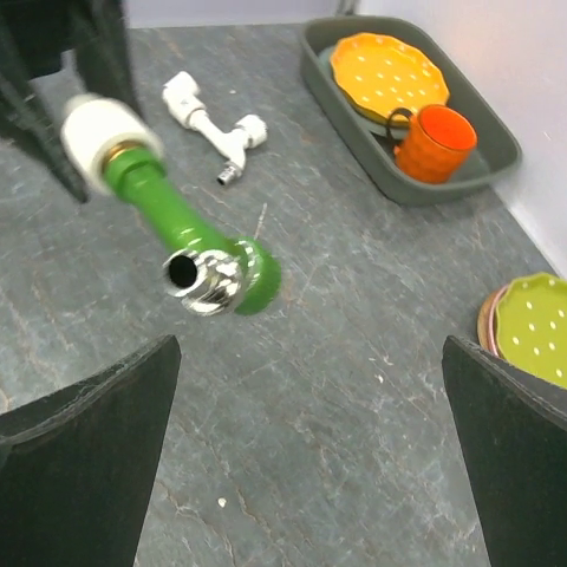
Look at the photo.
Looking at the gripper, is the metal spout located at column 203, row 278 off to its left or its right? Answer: left
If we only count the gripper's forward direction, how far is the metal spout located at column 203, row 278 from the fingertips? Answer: about 22 mm
